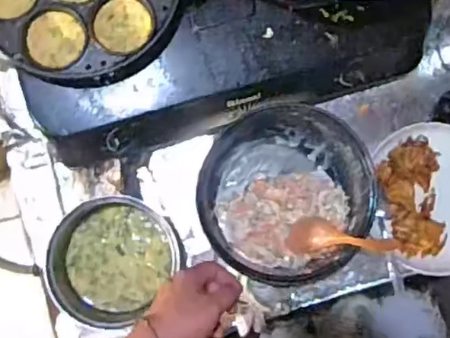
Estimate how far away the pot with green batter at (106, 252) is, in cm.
81.5
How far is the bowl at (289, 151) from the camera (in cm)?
82.3
